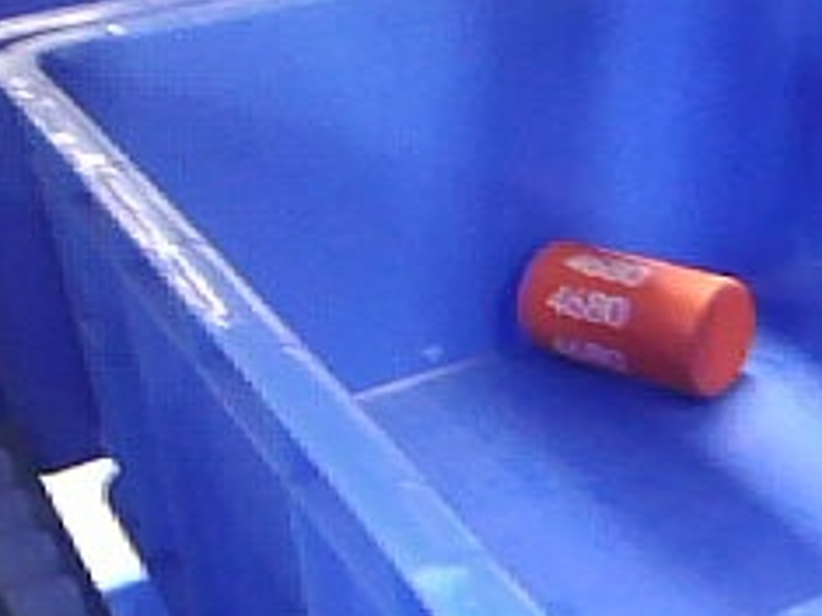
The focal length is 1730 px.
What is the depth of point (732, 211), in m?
0.711
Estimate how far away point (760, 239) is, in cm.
72.1
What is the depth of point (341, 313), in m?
0.628
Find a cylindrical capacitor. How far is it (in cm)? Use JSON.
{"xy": [610, 309], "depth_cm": 63.9}
